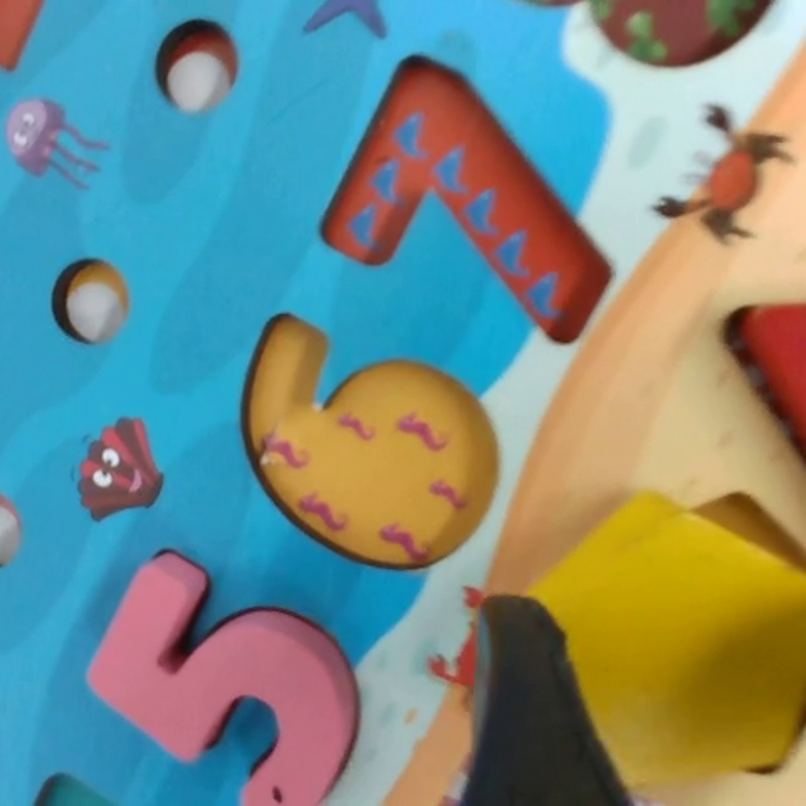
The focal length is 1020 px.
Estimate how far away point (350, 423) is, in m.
0.137
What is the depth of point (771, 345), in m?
0.116
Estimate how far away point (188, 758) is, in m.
0.135
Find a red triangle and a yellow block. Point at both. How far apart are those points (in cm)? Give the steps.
Red triangle: at (795, 343), depth ≈ 11.5 cm
Yellow block: at (699, 633), depth ≈ 11.8 cm
Difference in the image plane ≈ 3.5 cm
Depth difference = 11.8 - 11.5 = 0.3 cm
Total distance = sqrt(difference in the image plane^2 + depth difference^2) = sqrt(3.5^2 + 0.3^2) = 3.5 cm
